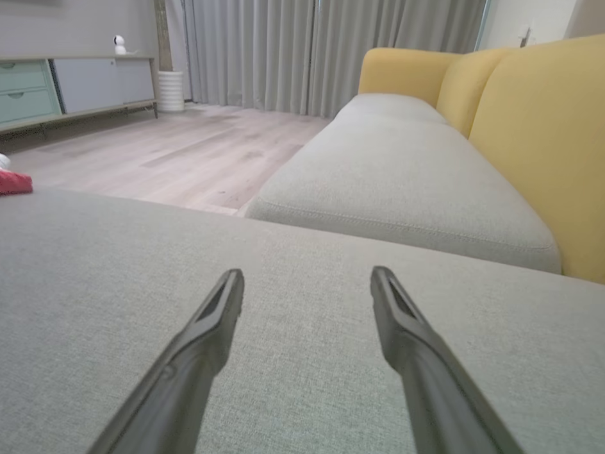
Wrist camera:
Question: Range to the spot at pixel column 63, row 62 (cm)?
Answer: 196.5cm.

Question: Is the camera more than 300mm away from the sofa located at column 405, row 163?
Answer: yes

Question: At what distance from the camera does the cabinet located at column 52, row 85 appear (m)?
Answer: 1.939m or so.

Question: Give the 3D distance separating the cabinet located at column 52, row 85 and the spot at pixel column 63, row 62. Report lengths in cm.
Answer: Roughly 15.9cm.

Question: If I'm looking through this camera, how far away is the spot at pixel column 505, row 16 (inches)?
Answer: The depth is 87.5in.

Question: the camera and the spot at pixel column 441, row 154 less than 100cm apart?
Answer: yes

